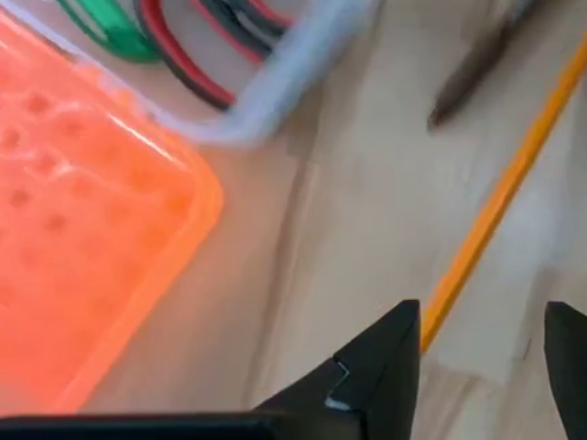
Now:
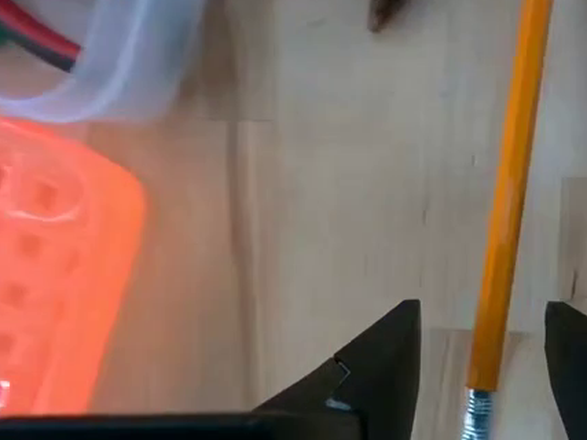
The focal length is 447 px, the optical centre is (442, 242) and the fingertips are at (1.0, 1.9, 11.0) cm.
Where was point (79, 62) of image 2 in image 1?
[232, 106]
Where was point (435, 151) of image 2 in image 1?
[448, 224]
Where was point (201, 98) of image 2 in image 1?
[286, 136]
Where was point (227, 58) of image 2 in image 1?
[314, 113]
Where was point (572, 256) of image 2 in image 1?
[531, 324]
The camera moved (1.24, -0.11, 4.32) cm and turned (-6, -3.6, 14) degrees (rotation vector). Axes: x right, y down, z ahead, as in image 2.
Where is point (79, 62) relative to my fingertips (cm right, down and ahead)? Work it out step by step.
Same point in image 1: (232, 106)
Lens distortion: small
Corrected for the turn = (232, 106) rotated by (6, 3.6, -14) degrees = (227, 111)
Disparity in x = 227 − 79 = 148 px
Pixels from centre = 227 − 442 = -215 px
Depth = (focal length × move right − pixels from centre × move ahead) ÷ disparity = (447 × 1.24 − (-215) × 4.32) ÷ 148 = (554.28 − (-928.8)) ÷ 148 = 1483.08 ÷ 148 = 10.0 cm
Right of the camera = (x − centre x) × depth ÷ focal length = (79 − 442) × 10.0 ÷ 447 = -8.1 cm
Down from the camera = (y − centre y) × depth ÷ focal length = (62 − 242) × 10.0 ÷ 447 = -4.0 cm
Offset = (right, down, depth) − fingertips = (-8.1, -4.0, 10.0) − (1.0, 1.9, 11.0) = (-9.1, -5.9, -1.0) cm
Between the fingers? no
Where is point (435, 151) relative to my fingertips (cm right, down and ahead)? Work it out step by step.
Same point in image 1: (448, 224)
Lens distortion: small
Corrected for the turn = (448, 224) rotated by (6, 3.6, -14) degrees = (466, 173)
Disparity in x = 466 − 435 = 31 px
Pixels from centre = 466 − 442 = 24 px
Depth = (focal length × move right − pixels from centre × move ahead) ÷ disparity = (447 × 1.24 − 24 × 4.32) ÷ 31 = (554.28 − 103.68) ÷ 31 = 450.6 ÷ 31 = 14.5 cm
Right of the camera = (x − centre x) × depth ÷ focal length = (435 − 442) × 14.5 ÷ 447 = -0.2 cm
Down from the camera = (y − centre y) × depth ÷ focal length = (151 − 242) × 14.5 ÷ 447 = -3.0 cm
Offset = (right, down, depth) − fingertips = (-0.2, -3.0, 14.5) − (1.0, 1.9, 11.0) = (-1.2, -4.9, 3.5) cm
Between the fingers? no
